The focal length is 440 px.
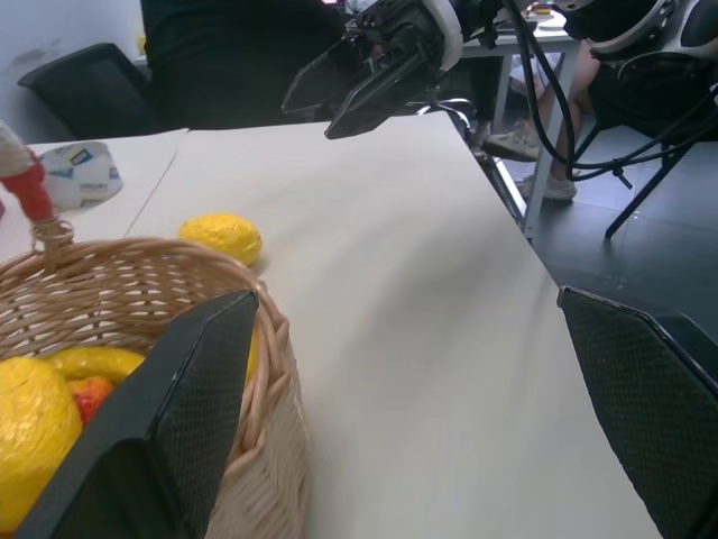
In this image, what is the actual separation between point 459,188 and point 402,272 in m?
0.165

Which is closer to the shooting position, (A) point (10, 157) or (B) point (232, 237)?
(A) point (10, 157)

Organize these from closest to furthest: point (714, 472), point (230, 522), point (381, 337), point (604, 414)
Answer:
point (714, 472) < point (604, 414) < point (230, 522) < point (381, 337)

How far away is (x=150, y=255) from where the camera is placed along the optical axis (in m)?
0.239

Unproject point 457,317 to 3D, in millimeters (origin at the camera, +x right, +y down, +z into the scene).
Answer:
(72, 33, 321)

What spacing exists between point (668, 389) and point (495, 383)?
0.709ft

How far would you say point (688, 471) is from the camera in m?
0.064

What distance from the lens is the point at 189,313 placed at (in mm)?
82

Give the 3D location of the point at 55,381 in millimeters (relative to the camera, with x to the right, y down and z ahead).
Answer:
(-136, 49, 196)

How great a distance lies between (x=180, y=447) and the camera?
0.063 metres

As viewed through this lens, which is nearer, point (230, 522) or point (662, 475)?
point (662, 475)

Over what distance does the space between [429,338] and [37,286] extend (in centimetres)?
23.5

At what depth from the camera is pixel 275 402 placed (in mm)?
148

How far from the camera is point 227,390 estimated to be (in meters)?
0.082

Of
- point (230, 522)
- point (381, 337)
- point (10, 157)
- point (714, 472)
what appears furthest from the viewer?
point (381, 337)

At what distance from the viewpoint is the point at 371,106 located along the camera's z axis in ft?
0.854

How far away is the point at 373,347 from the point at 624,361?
0.750ft

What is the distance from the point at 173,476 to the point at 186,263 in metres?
0.187

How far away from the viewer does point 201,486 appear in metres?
0.069

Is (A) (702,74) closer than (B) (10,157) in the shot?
No

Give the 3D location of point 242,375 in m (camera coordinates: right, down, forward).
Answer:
(-0.024, 0.022, 0.092)

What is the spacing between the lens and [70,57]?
37.83 inches

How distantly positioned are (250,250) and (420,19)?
21.0 cm
